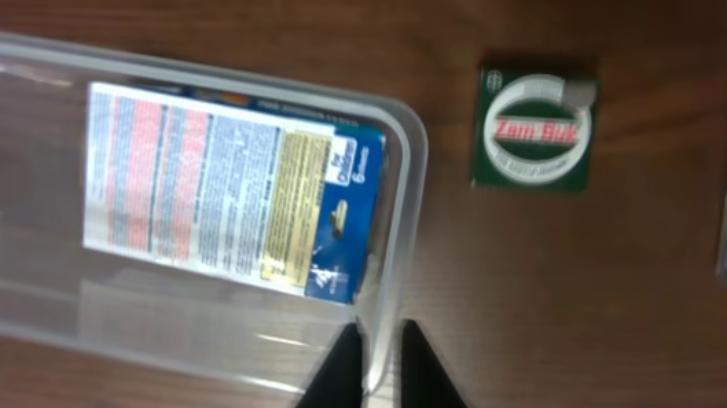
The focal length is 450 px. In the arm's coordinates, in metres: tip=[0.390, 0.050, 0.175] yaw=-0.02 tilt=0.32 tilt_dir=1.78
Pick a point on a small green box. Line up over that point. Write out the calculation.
Small green box: pixel (536, 106)
Going straight down, the gripper lands at: (404, 214)
Gap right in the image ≈ 0.071 m
Gap up in the image ≈ 0.065 m
Image right, in the arm's axes = (cos(yaw), sin(yaw)) = (cos(-0.02), sin(-0.02)) = (1.000, -0.020)
Image up, in the arm's axes = (-sin(yaw), cos(yaw)) = (0.020, 1.000)
Move = gap right × image right + gap up × image up = 0.071 × (1.000, -0.020) + 0.065 × (0.020, 1.000) = (0.072, 0.064) m
Goal = tip + move = (0.390, 0.050) + (0.072, 0.064) = (0.462, 0.114) m
Distance to move = √(0.072² + 0.064²) = 0.096 m
Lined up before the move (within 0.02 m)? 0.096 ≥ 0.02, so no
